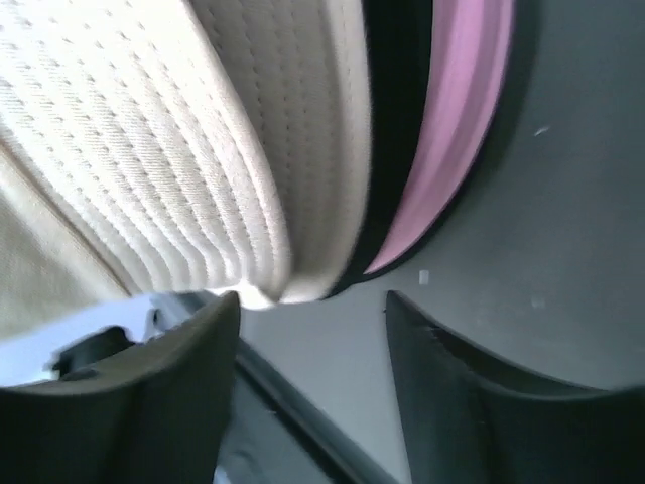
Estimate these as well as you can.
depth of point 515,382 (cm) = 7
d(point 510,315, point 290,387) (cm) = 22
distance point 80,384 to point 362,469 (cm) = 23
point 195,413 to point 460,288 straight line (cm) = 15
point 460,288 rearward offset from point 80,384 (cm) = 13
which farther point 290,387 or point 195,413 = point 290,387
